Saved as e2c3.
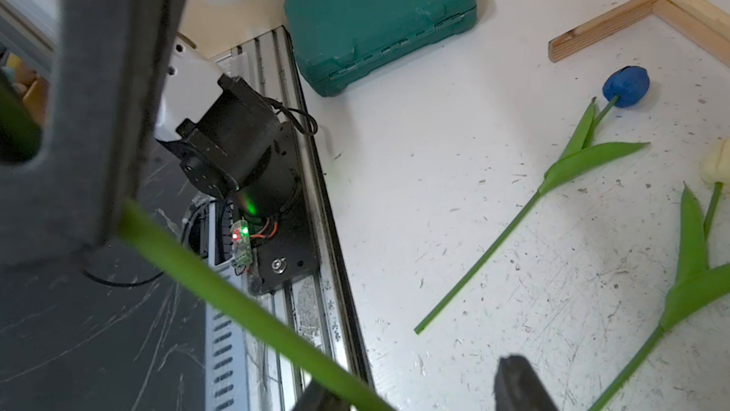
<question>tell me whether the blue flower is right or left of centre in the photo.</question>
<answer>right</answer>
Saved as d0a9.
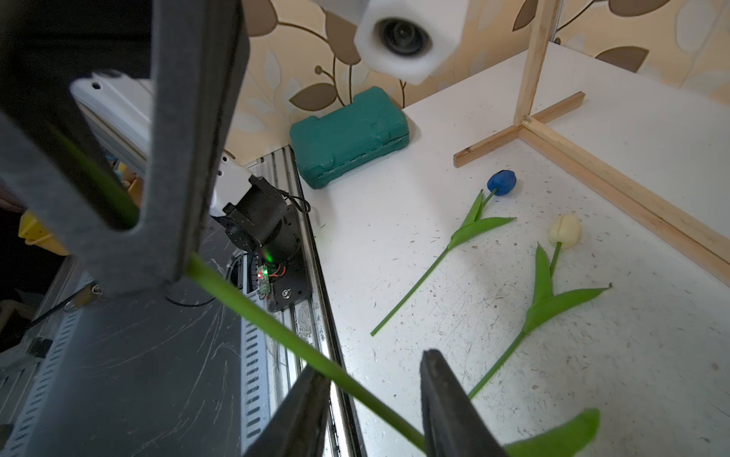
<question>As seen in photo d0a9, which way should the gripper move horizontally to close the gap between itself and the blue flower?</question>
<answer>right</answer>
